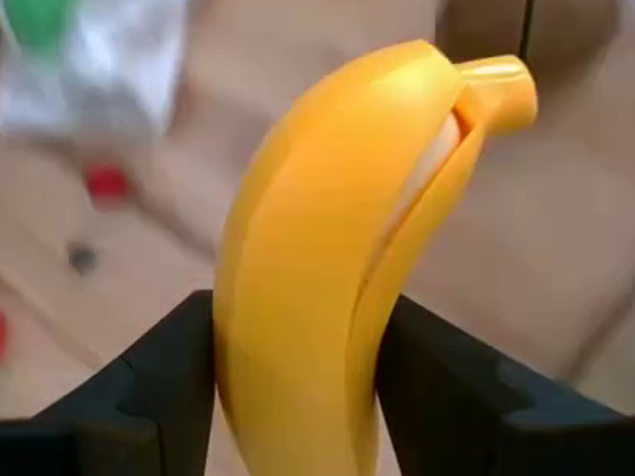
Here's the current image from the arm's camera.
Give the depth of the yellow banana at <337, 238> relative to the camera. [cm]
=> 8.2
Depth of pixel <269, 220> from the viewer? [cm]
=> 8.2
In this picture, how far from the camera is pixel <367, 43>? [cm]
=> 26.8
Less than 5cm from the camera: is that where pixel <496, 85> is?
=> nope
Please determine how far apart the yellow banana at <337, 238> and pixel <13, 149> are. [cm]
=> 33.3
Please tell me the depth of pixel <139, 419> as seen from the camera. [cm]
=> 5.7
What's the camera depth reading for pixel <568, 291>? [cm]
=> 24.5
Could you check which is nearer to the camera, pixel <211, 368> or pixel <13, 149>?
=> pixel <211, 368>
